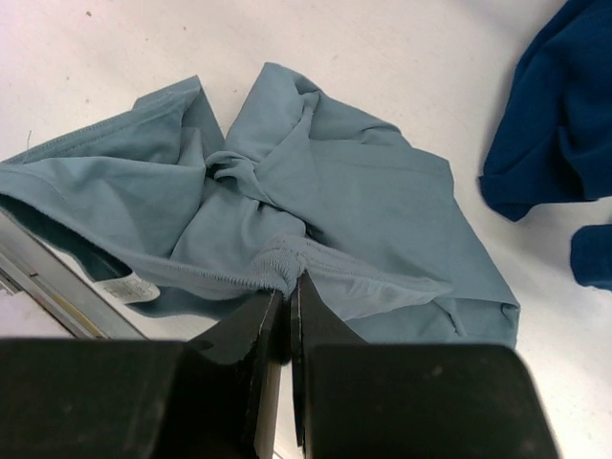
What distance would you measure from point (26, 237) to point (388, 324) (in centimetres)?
35.9

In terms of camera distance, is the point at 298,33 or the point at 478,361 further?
the point at 298,33

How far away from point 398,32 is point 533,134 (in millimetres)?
188

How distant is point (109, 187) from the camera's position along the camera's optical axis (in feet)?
0.822

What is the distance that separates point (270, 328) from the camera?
0.287 feet

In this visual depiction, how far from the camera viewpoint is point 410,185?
35.7 centimetres

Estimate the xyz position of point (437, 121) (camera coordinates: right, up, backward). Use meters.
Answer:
(0.144, 0.125, -0.410)

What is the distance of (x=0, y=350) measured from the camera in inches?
1.35

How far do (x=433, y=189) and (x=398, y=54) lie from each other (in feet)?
0.579

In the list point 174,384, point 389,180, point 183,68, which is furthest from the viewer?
point 183,68

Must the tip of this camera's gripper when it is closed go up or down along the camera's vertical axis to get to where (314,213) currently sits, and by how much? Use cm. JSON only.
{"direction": "up", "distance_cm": 3.6}

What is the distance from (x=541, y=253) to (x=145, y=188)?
0.387 metres

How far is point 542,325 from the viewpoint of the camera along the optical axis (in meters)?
0.377

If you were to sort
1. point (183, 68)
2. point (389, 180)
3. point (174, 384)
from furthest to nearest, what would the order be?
1. point (183, 68)
2. point (389, 180)
3. point (174, 384)

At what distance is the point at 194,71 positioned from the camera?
405 millimetres

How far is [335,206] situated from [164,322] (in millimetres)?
196

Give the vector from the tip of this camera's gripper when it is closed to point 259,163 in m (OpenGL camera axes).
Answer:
(-0.033, 0.077, -0.163)

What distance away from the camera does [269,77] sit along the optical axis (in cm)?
34.2

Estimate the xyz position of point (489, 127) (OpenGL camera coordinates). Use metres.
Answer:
(0.202, 0.119, -0.412)

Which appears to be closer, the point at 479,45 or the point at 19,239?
the point at 19,239

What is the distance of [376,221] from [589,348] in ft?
0.851

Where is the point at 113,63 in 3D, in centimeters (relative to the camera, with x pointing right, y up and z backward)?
(-20.9, 18.6, -40.1)

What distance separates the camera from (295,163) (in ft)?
1.087

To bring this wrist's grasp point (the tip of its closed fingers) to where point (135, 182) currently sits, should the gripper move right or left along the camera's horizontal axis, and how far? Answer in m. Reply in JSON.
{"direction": "left", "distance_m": 0.116}

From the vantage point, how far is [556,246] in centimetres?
39.2

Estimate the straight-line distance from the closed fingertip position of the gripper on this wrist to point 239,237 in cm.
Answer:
13.7
